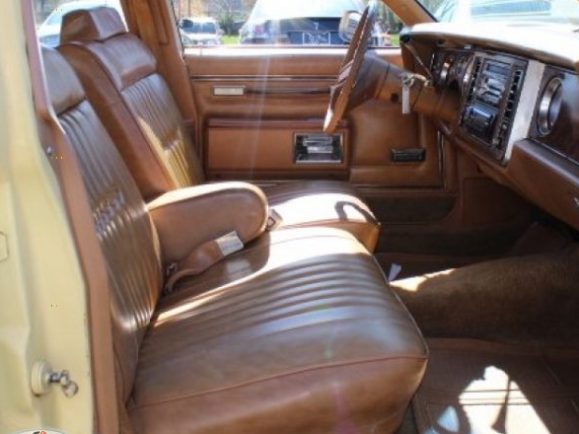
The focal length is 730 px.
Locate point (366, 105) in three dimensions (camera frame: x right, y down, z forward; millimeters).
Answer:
(340, -495, 3204)

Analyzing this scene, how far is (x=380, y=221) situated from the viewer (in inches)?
125

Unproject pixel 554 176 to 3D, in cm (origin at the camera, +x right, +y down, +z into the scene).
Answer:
(73, -11, 198)

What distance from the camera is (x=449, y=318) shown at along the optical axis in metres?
2.39

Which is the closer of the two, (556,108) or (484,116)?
(556,108)

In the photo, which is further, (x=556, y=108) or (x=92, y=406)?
(x=556, y=108)

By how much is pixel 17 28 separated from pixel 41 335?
47cm

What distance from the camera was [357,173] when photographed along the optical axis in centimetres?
324

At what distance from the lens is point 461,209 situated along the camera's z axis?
10.3ft

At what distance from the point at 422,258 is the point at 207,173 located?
103 centimetres

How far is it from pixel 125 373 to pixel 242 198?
910mm

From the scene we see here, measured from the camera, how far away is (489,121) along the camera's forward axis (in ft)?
7.74

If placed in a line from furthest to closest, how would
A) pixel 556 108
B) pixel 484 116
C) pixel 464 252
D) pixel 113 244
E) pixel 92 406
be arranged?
pixel 464 252 → pixel 484 116 → pixel 556 108 → pixel 113 244 → pixel 92 406

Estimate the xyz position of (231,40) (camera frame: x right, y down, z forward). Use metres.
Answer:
(-0.26, -0.80, 3.29)

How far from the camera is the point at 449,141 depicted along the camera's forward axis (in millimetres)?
3094

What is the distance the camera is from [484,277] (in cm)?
243

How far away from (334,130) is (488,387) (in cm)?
147

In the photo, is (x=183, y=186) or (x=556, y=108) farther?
(x=183, y=186)

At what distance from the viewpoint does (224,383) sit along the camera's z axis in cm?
140

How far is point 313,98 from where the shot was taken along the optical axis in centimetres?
327

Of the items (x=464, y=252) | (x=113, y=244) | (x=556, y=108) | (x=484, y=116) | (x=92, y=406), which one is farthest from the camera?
(x=464, y=252)

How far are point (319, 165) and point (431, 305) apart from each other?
1.06 meters

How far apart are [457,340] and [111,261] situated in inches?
46.7
